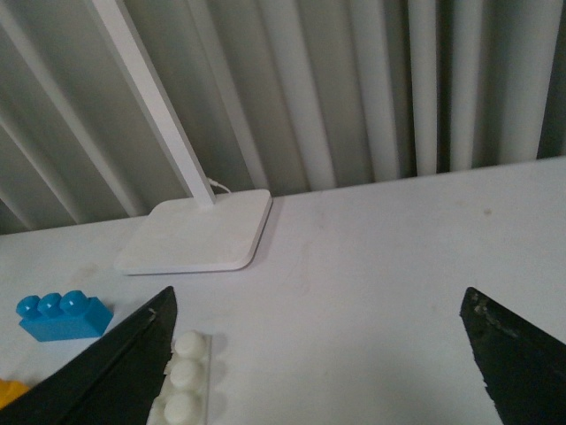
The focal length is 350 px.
[request] how to center the jaws on the block at pixel (73, 316)? left or right, up or down, how much
A: 0.24 metres right and 0.22 metres down
B: 0.24 metres left and 0.22 metres up
C: 0.24 metres left and 0.22 metres down
D: 0.24 metres right and 0.22 metres up
[reply] C: 0.24 metres left and 0.22 metres down
[request] How far forward is the block at pixel (73, 316), measured from the fingertips along where the gripper points?
A: 0.21 metres
B: 0.57 metres
C: 0.34 metres
[reply] A: 0.21 metres
